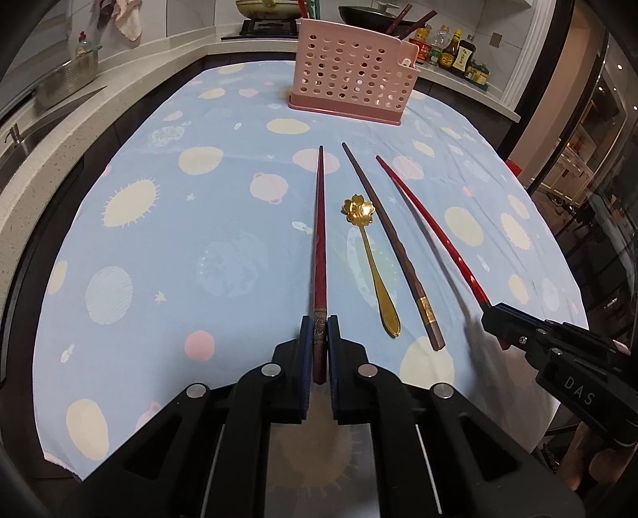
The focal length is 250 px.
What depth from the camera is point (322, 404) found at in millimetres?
119

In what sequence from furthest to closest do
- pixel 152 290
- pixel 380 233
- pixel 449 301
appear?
1. pixel 380 233
2. pixel 449 301
3. pixel 152 290

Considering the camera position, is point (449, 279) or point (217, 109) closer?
point (449, 279)

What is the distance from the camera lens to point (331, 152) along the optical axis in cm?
25.3

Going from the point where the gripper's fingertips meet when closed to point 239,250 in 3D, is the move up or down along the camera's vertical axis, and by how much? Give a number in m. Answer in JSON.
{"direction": "up", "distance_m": 0.040}

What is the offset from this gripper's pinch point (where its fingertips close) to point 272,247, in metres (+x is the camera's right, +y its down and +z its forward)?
(-0.033, -0.042, 0.042)

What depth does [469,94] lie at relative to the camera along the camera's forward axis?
0.665 m

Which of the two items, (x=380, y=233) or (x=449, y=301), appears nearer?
(x=449, y=301)

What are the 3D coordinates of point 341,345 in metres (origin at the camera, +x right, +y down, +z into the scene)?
(0.009, 0.035, 0.094)

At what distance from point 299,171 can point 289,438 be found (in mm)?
217

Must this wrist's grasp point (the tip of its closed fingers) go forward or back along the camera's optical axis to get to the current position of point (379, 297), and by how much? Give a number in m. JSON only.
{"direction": "forward", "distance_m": 0.032}

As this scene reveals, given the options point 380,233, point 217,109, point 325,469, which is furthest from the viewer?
point 217,109

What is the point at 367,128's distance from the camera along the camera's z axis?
0.308m

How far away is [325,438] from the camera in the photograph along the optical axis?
4.25 inches

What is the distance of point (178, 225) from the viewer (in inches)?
6.69

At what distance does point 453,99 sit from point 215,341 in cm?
106.7

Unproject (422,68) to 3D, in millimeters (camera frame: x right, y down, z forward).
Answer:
(355, -660, 604)

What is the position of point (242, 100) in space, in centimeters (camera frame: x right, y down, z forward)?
(-11.9, -24.4, 30.9)

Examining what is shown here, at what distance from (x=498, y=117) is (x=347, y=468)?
1.264 meters

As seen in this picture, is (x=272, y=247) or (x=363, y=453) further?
(x=272, y=247)

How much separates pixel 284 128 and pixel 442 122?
0.353 m

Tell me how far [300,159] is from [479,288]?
0.203 metres

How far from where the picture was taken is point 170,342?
122 mm

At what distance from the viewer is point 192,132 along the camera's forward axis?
244mm

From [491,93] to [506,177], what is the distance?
3.327 ft

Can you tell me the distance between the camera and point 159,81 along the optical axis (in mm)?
318

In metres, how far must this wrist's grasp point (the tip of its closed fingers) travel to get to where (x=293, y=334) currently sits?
0.021
